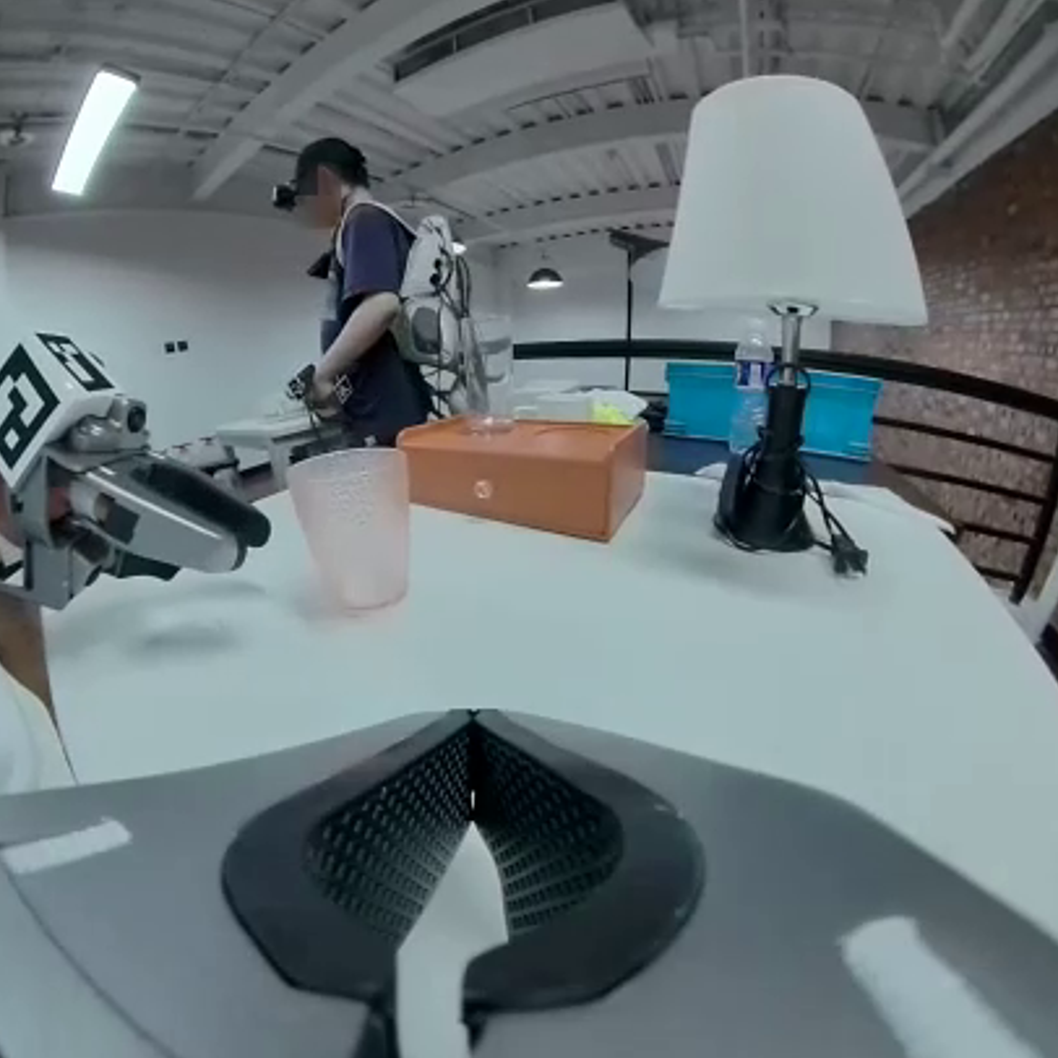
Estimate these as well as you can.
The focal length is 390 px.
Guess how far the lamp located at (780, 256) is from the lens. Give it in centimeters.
about 17.3 centimeters
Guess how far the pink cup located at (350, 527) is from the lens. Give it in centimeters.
about 22.5 centimeters
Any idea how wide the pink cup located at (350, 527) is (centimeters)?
about 6.5 centimeters
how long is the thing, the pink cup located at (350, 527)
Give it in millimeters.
about 122 millimeters
